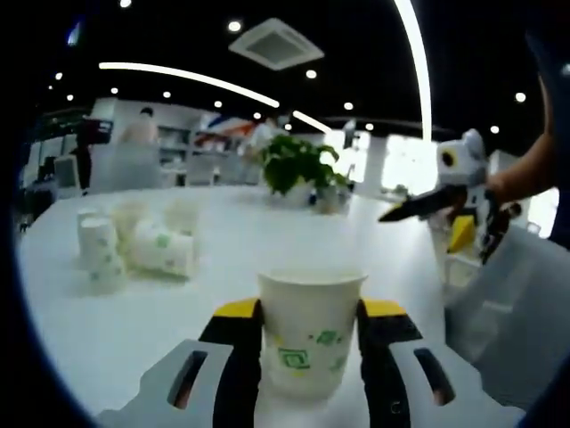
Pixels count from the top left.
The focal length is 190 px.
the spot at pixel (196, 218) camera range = 0.25 m.
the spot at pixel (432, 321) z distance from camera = 0.18 m.
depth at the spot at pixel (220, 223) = 0.45 m.
